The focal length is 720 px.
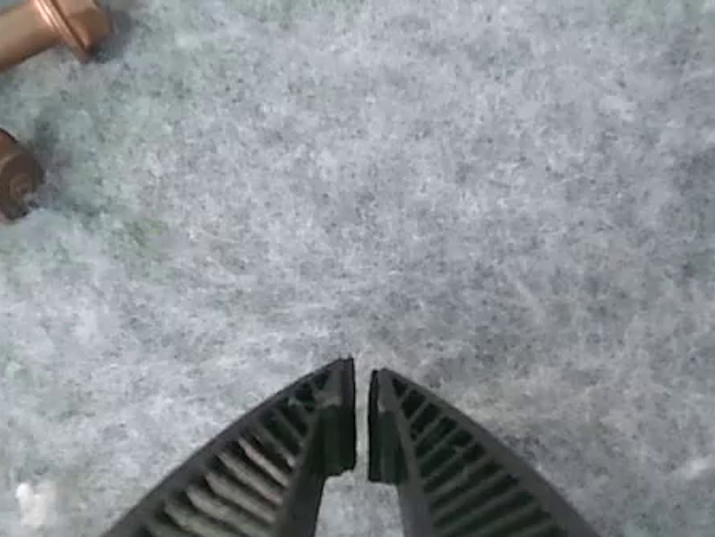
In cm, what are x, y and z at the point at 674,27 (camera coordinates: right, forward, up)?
(6.5, 14.3, 4.9)

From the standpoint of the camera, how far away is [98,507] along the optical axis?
14.5 cm

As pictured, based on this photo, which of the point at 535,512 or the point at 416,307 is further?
the point at 416,307

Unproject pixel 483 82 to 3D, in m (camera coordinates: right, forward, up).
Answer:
(0.026, 0.147, 0.038)

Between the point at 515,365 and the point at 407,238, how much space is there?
0.033 m

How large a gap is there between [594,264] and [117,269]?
96 millimetres

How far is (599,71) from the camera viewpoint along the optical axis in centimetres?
14.4

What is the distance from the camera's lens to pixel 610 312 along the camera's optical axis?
0.450ft

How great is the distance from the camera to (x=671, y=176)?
139 mm

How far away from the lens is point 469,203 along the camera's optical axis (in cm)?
14.4

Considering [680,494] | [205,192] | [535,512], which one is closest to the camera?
[535,512]

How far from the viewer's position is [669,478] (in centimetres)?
13.1

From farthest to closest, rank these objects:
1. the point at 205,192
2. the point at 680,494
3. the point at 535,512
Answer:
the point at 205,192 > the point at 680,494 > the point at 535,512

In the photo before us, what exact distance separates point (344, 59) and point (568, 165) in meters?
0.051

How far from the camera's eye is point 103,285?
151 millimetres

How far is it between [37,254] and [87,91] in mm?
36

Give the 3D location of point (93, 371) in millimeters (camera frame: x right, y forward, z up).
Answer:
(-52, 149, -20)

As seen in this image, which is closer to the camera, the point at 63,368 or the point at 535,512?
the point at 535,512

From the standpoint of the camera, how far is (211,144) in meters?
0.153

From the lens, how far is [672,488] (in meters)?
0.131

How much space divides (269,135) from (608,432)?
9.0 cm

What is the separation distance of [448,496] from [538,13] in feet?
0.333

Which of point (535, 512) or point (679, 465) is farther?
point (679, 465)
